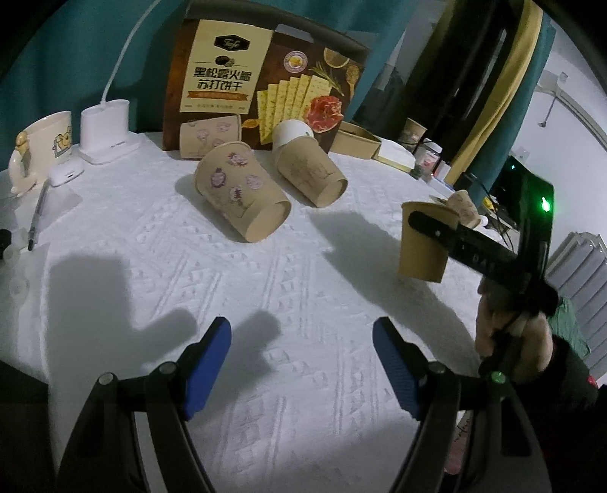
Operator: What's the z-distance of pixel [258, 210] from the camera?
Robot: Maybe 190 millimeters.
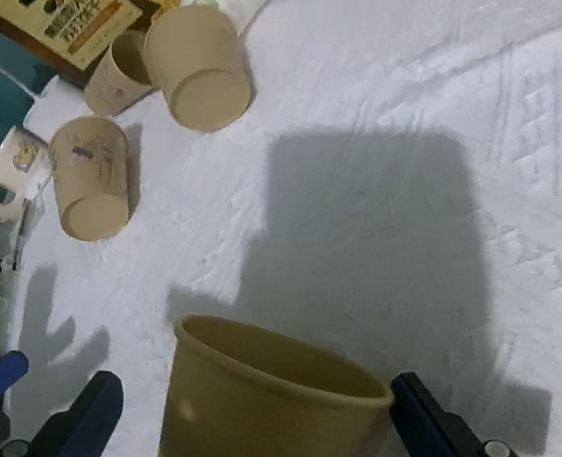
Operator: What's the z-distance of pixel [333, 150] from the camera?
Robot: Maybe 180 millimeters.
